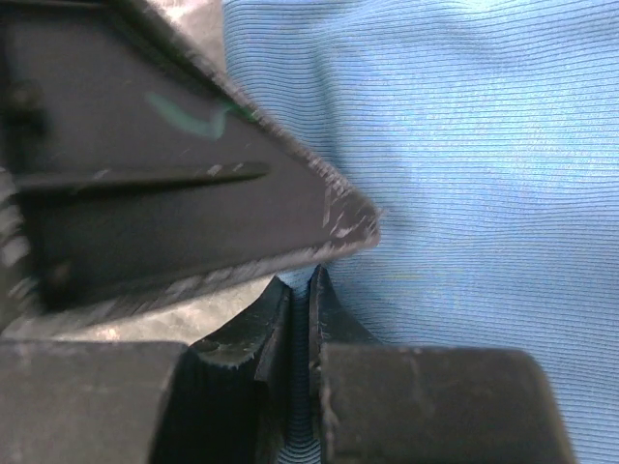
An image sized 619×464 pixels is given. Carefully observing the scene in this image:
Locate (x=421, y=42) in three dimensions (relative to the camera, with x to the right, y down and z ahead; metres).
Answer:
(0.037, -0.066, 0.132)

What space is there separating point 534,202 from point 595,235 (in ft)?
0.069

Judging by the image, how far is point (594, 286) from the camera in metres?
0.125

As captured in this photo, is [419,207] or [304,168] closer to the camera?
[304,168]

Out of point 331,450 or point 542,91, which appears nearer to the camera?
point 331,450

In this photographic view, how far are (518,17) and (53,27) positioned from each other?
12.7cm

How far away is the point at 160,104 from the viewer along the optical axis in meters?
0.080

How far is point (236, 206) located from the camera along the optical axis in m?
0.086

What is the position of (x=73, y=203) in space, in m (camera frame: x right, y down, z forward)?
(-0.045, -0.005, 0.070)

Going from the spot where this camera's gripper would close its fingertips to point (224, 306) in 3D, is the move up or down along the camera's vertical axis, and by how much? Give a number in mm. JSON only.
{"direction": "down", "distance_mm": 20}

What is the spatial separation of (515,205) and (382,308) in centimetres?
5.9

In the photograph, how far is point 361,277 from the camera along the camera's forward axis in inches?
5.69

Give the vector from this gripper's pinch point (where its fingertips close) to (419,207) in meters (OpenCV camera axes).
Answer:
(0.041, -0.026, -0.015)

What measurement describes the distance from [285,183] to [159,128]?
30 millimetres

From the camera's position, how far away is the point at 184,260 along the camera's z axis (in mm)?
79

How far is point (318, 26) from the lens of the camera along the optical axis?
0.142 metres

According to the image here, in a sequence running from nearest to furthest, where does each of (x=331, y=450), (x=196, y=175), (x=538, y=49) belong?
1. (x=331, y=450)
2. (x=196, y=175)
3. (x=538, y=49)

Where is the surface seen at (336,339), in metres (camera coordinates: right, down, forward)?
(0.004, 0.023, 0.080)

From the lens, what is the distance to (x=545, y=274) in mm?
128

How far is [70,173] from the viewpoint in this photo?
6.8cm

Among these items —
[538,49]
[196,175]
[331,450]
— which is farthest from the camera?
[538,49]

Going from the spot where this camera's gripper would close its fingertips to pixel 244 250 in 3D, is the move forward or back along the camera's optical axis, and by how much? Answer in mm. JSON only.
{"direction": "back", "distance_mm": 63}

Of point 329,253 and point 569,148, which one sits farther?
point 569,148

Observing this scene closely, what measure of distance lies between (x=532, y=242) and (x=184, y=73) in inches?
4.62

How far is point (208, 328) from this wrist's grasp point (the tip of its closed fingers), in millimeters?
75

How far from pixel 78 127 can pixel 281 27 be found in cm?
9.7

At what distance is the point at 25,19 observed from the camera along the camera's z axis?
69 mm
